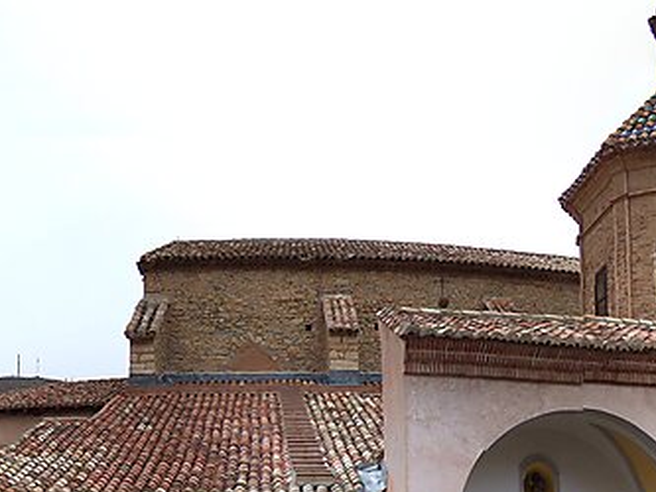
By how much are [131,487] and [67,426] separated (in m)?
3.15

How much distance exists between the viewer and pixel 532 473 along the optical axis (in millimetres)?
13948

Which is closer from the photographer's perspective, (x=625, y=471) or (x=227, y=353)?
(x=625, y=471)

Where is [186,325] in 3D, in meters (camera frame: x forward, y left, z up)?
(21.64, 2.42, -1.38)

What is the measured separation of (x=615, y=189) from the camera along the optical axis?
1774 cm

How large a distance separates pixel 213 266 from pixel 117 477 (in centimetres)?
828

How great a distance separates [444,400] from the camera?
1222 cm

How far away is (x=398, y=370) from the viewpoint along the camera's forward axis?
12371mm

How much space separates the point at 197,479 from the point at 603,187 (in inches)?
310

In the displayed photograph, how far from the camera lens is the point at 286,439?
15.3 metres

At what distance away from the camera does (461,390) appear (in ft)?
40.3

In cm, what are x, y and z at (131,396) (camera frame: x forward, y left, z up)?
(1915, 296, -229)

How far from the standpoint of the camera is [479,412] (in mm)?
12300

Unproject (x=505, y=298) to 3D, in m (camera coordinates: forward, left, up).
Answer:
(22.44, -3.26, -0.96)

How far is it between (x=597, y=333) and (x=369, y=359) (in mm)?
8897

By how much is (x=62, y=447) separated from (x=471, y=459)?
5.53 m

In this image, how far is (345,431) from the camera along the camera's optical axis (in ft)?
51.8

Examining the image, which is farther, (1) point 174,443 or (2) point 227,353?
(2) point 227,353

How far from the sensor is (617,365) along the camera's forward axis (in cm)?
1262

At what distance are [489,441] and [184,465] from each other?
3.85 m
